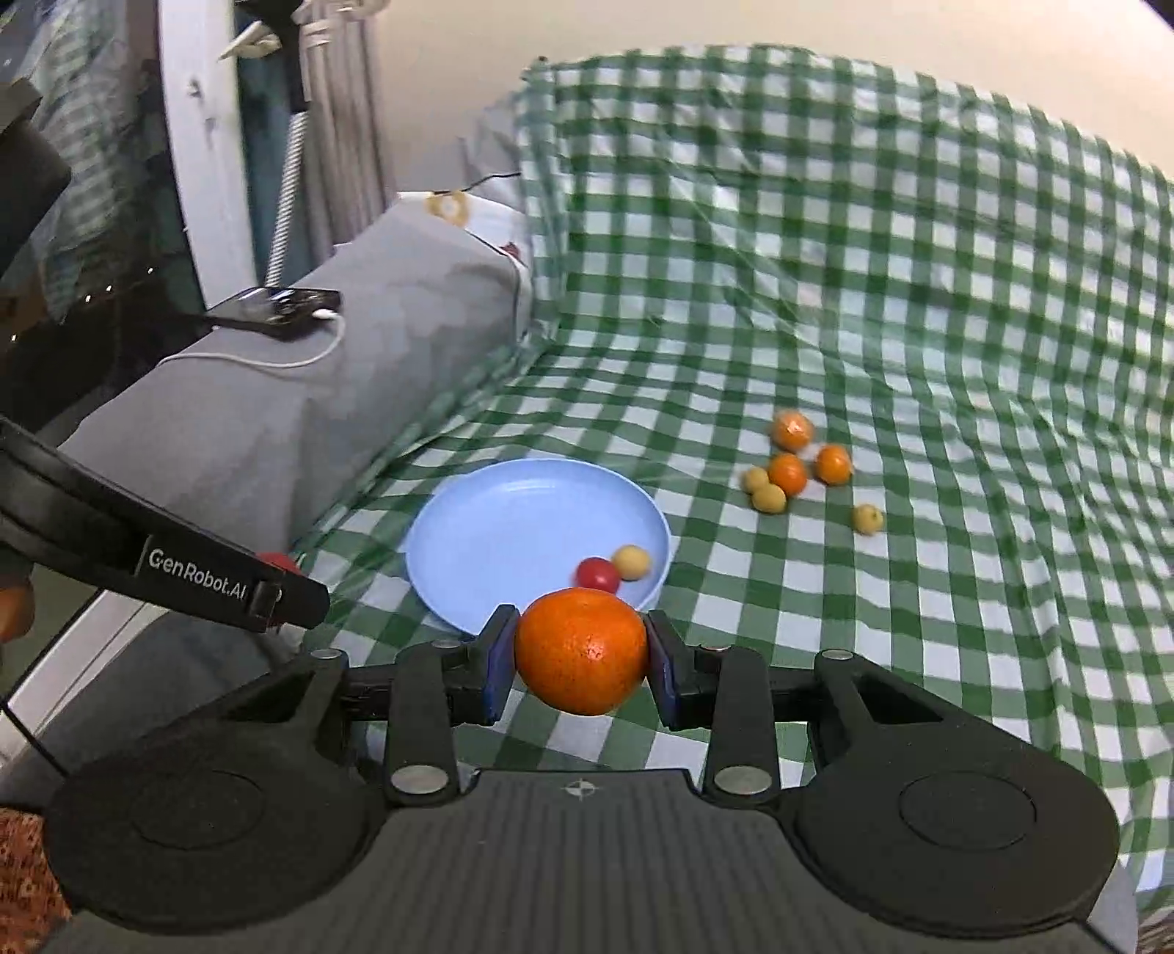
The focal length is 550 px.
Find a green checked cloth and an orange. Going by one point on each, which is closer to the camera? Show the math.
Green checked cloth: pixel (919, 263), depth ~ 56.9 cm
Orange: pixel (580, 643), depth ~ 11.9 cm
Comparison: 11.9 < 56.9
Closer to the camera: orange
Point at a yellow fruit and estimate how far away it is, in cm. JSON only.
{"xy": [768, 498], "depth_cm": 45.8}
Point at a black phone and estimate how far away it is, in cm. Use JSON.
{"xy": [279, 312], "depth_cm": 41.4}
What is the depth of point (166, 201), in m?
1.138
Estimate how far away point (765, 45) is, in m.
0.530
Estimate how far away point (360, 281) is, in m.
0.496
